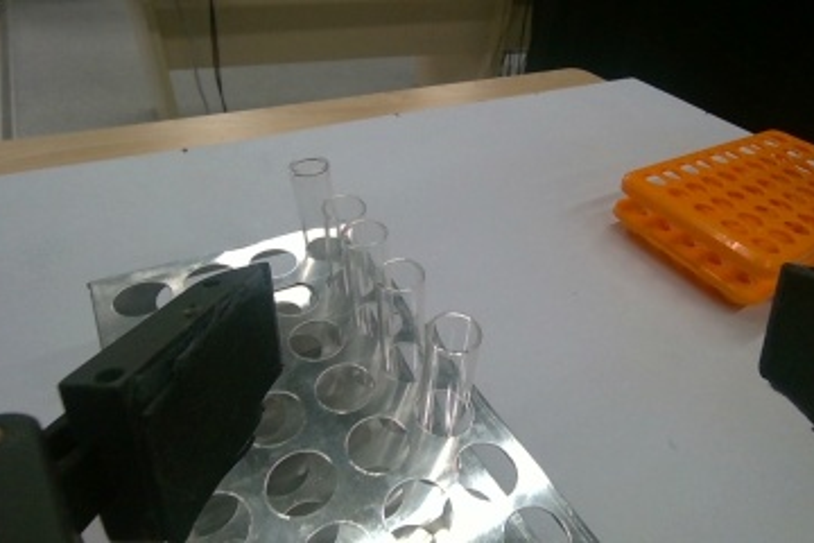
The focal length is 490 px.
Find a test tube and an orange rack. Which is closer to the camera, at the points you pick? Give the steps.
Test tube: pixel (437, 408), depth: about 15.9 cm
Orange rack: pixel (758, 202), depth: about 35.8 cm
Compare the depths: 15.9 < 35.8
Closer: test tube
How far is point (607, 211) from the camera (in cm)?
41.5
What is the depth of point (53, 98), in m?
1.849
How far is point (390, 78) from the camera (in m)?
2.315
